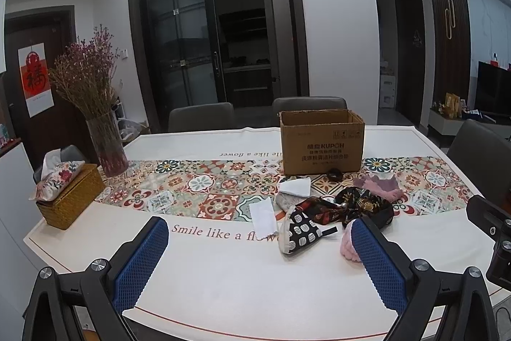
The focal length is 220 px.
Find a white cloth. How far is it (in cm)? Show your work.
Position in the image: (261, 210)
Edges: (252, 221), (274, 216)
Size in the image = √((274 - 252)² + (221 - 216)²) = 23 px
Real size ≈ 5.3 cm
Depth = focal length × real size / size in the image = 220 × 5.3 / 23 = 50.7 cm
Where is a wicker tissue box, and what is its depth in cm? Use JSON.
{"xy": [72, 199], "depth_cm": 51.1}
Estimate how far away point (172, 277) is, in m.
0.362
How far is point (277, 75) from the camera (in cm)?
192.4
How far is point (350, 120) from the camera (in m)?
0.671
